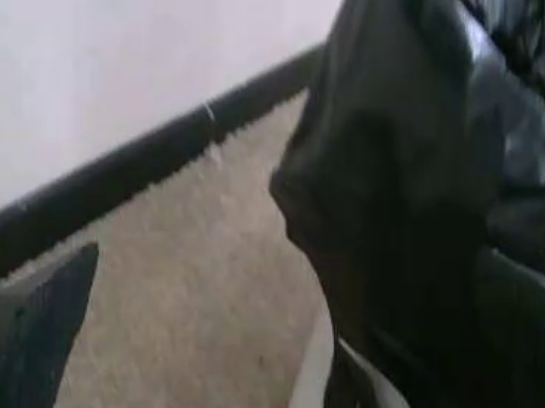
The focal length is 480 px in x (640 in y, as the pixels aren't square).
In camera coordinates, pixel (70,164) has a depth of 42.2 centimetres.
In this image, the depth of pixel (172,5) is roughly 44.8 centimetres.
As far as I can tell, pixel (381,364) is 20.5 centimetres from the camera.
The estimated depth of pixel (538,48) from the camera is 31.9 centimetres.
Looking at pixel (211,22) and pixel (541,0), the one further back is pixel (211,22).
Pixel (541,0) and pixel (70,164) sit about 37.2 centimetres from each other.
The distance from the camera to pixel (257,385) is 42.2 centimetres.
